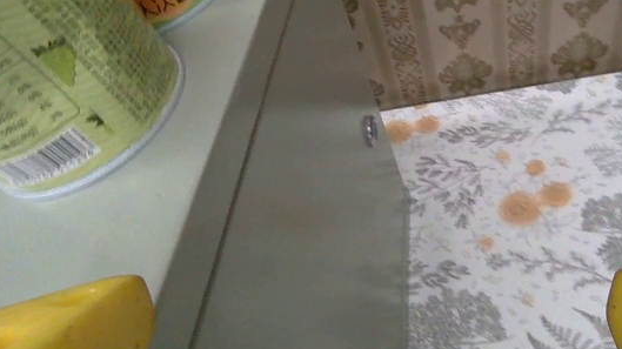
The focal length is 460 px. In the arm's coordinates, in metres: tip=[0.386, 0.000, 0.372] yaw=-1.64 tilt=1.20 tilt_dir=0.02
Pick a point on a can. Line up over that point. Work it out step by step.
Can: pixel (87, 79)
Going straight down, the gripper lands: below the picture
Error right in the picture ≈ -0.083 m
Error up in the picture ≈ 0.063 m
Picture right, in the arm's axes = (cos(yaw), sin(yaw)) = (cos(-1.64), sin(-1.64)) = (-0.069, -0.998)
Picture up, in the arm's axes = (-sin(yaw), cos(yaw)) = (0.998, -0.069)
Move = error right × picture right + error up × picture up = -0.083 × (-0.069, -0.998) + 0.063 × (0.998, -0.069) = (0.069, 0.078) m
Target = tip + move = (0.386, 0.000) + (0.069, 0.078) = (0.455, 0.078) m
Distance to move = √(0.069² + 0.078²) = 0.104 m
Lined up before the move (within 0.02 m)? 0.104 ≥ 0.02, so no
